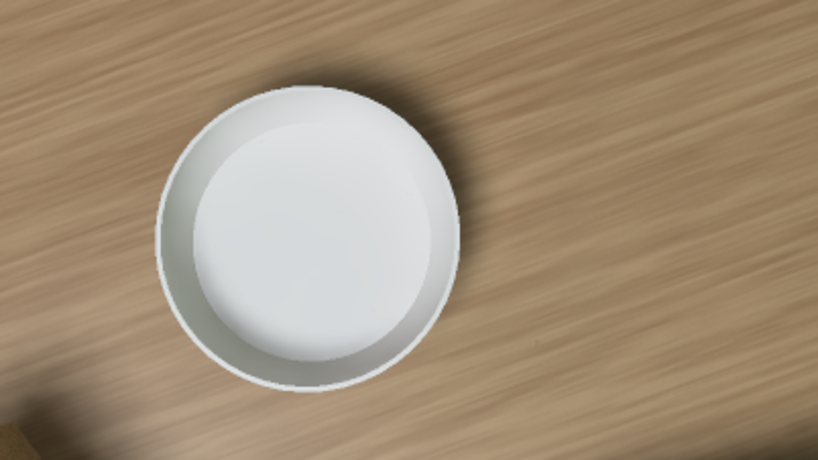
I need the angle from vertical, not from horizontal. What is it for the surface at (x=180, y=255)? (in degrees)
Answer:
about 23°
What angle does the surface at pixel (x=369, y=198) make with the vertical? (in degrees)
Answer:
about 90°
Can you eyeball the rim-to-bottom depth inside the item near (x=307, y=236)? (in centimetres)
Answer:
about 1.7 cm
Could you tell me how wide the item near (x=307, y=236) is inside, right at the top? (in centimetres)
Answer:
about 8.0 cm
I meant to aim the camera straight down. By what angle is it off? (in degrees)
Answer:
about 4°
